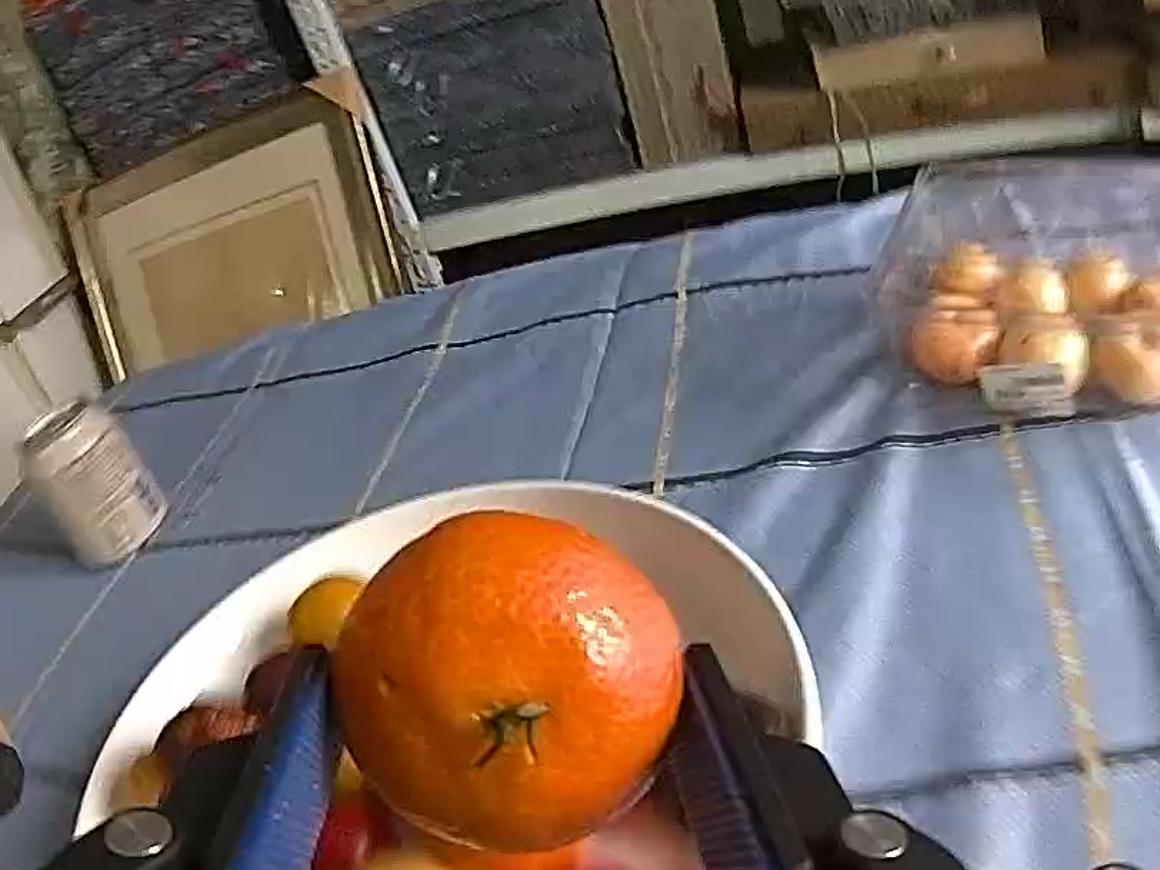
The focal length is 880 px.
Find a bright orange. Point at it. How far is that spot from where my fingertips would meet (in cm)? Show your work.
Where the fingertips would meet: at (509, 692), depth ≈ 12.9 cm
Bright orange: at (507, 680), depth ≈ 9.6 cm
Forward = object depth - fingertip depth = 9.6 - 12.9 = -3.3 cm
Right of the fingertips ≈ -0.1 cm
Down from the fingertips ≈ -1.1 cm
Distance = √(forward² + right² + down²) = √((-3.3)² + (-0.1)² + (-1.1)²) = 3.5 cm
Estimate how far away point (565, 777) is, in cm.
9.6
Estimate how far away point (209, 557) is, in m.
0.456
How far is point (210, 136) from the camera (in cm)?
132.9
